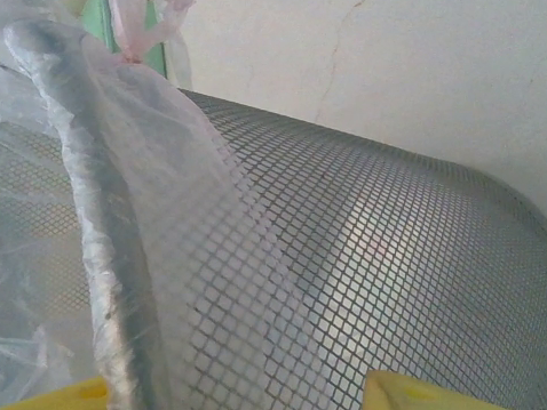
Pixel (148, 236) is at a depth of 77 millimetres.
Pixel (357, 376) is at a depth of 111 millimetres.
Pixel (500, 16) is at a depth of 301 millimetres.
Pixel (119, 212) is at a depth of 74 millimetres.
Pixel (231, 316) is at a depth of 83 millimetres.
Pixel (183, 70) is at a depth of 611 millimetres.
